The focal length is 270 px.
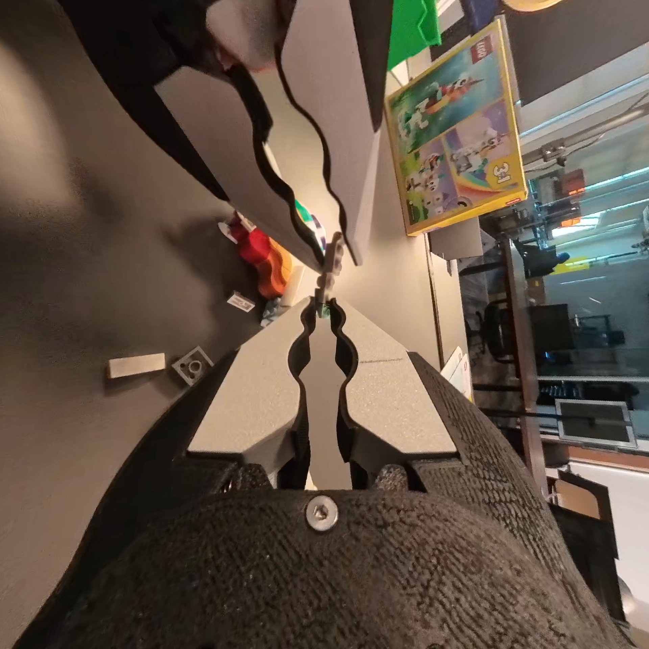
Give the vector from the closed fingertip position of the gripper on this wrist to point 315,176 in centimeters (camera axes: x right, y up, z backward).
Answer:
(-0.8, 12.5, -10.1)

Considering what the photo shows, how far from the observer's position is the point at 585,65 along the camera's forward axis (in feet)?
4.78

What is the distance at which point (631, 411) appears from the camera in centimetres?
443.9

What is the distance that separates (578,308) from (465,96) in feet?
20.05

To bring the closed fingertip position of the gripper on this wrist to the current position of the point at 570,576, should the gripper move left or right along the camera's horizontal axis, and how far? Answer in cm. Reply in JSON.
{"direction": "right", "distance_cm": 4.2}

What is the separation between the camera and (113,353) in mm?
126

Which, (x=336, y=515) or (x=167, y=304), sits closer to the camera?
(x=336, y=515)

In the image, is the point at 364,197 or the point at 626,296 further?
the point at 626,296

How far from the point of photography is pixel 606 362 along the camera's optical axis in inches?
178.37

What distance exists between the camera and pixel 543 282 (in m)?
4.93

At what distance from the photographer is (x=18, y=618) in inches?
3.81

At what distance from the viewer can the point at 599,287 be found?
4591mm

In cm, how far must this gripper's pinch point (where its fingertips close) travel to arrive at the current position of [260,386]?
8.0

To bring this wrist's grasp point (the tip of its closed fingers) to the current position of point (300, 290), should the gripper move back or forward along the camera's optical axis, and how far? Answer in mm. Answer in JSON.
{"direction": "forward", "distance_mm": 26}

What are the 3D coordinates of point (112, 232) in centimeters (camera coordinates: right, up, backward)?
(-10.2, 4.4, -13.1)

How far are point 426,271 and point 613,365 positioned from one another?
6.15 meters

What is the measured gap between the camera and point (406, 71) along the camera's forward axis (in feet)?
1.54

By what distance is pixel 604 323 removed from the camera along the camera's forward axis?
178.00 inches

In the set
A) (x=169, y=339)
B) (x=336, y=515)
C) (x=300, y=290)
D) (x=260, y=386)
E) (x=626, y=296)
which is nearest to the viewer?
(x=336, y=515)

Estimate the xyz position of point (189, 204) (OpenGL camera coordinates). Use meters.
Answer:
(-0.080, 0.071, -0.162)

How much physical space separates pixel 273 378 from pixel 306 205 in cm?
19.8

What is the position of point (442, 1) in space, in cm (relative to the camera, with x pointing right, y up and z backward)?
(16.2, 44.2, -37.3)

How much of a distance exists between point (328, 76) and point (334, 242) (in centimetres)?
6.5

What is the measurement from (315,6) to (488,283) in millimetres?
5583

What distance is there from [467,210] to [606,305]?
6.13 meters

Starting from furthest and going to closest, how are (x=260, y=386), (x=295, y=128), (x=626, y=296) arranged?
(x=626, y=296)
(x=295, y=128)
(x=260, y=386)

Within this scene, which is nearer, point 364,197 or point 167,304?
point 364,197
